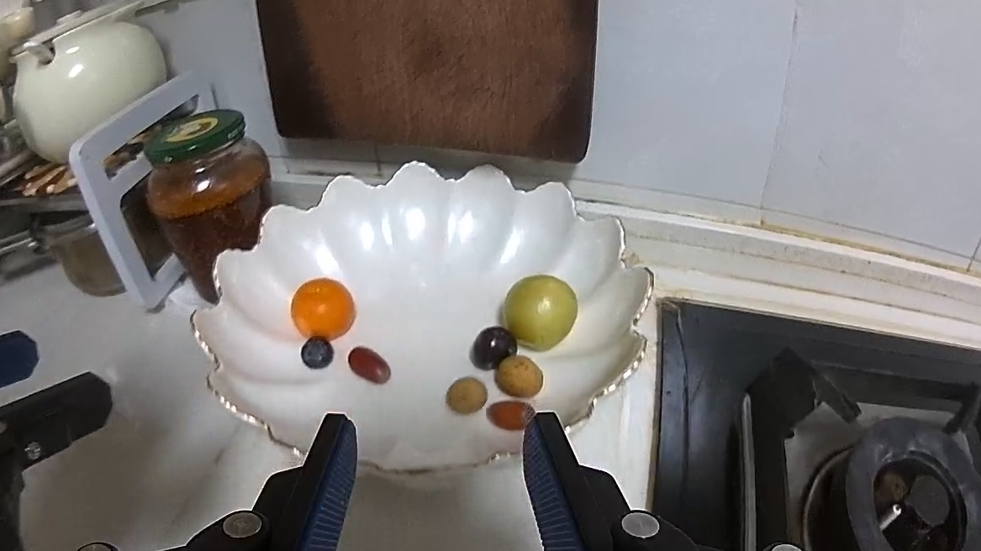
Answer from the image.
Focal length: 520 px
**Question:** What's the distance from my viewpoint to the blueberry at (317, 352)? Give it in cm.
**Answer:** 33.3 centimetres

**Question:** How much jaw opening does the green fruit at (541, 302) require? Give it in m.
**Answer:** 0.046 metres

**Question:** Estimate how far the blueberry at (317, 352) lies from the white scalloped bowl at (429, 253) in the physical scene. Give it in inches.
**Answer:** 5.2 inches

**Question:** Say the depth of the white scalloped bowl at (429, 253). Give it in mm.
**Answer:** 420 millimetres

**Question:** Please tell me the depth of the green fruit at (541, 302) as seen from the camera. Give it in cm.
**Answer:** 31.5 centimetres

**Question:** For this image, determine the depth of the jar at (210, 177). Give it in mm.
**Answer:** 343 millimetres

